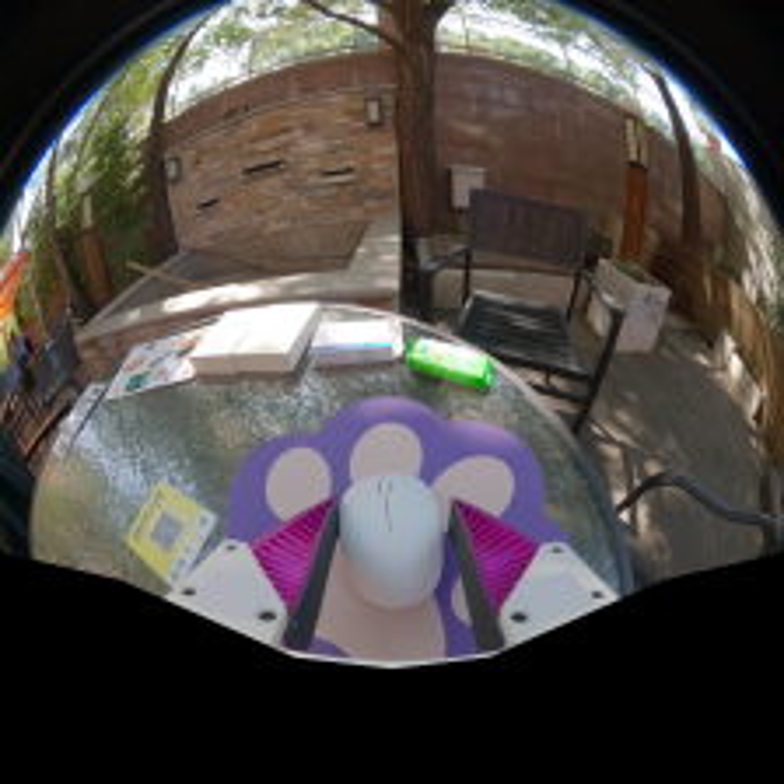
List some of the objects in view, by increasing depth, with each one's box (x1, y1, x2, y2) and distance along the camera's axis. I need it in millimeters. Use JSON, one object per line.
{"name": "yellow QR code card", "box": [126, 483, 217, 584], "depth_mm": 190}
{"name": "green plastic packet", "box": [406, 340, 494, 388], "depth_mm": 319}
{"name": "white box", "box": [189, 308, 266, 374], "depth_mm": 332}
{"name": "white box", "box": [308, 318, 396, 368], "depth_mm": 350}
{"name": "white box", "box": [234, 304, 318, 371], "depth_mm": 354}
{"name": "black metal chair", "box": [420, 189, 623, 434], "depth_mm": 950}
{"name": "white planter box", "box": [588, 259, 672, 354], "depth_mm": 1344}
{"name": "white box", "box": [452, 164, 486, 206], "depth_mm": 2312}

